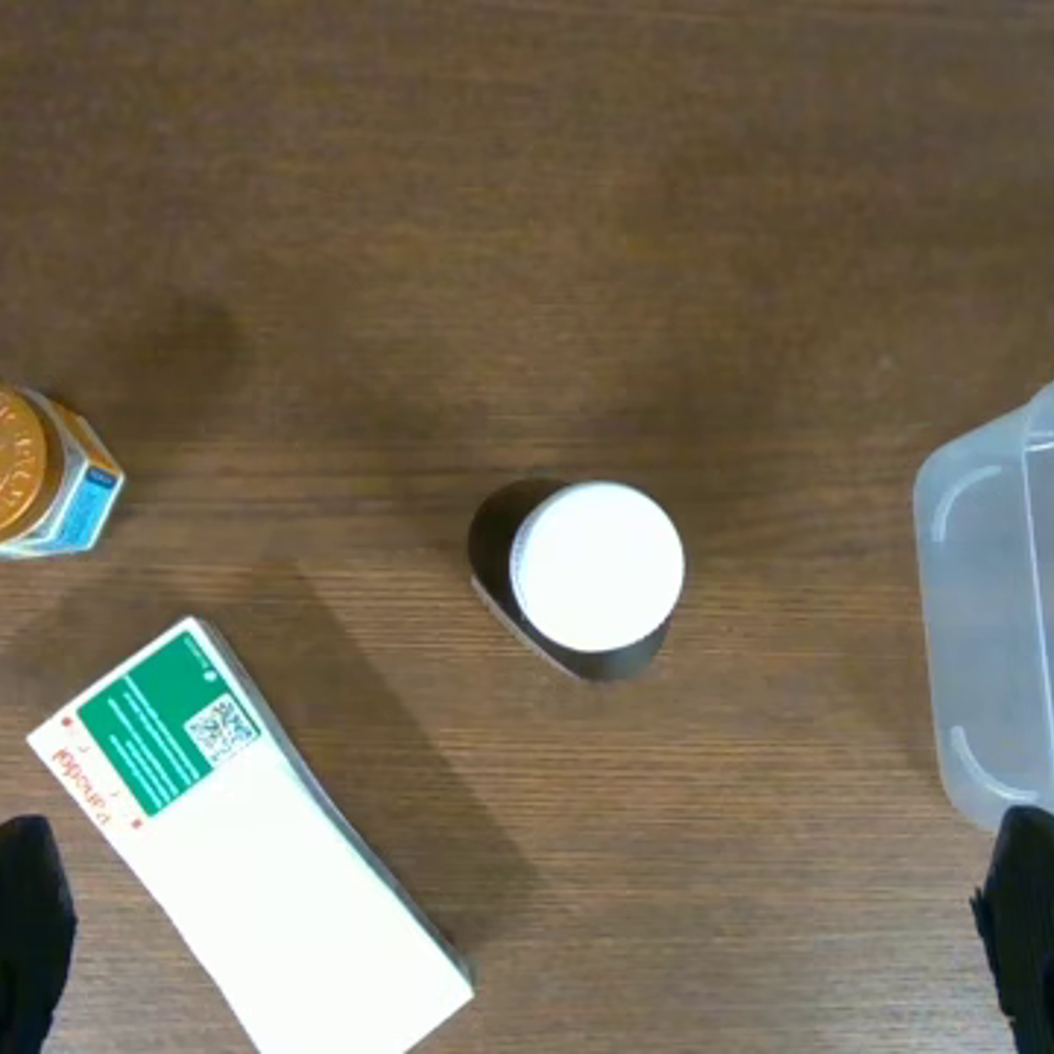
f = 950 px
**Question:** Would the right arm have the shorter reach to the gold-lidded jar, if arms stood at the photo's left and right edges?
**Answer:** no

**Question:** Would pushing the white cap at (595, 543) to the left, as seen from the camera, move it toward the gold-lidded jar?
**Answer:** yes

